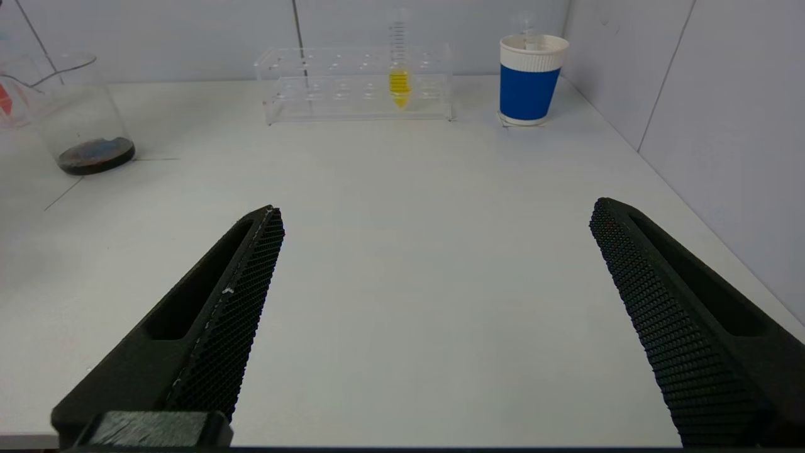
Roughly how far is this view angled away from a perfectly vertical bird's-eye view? 52 deg
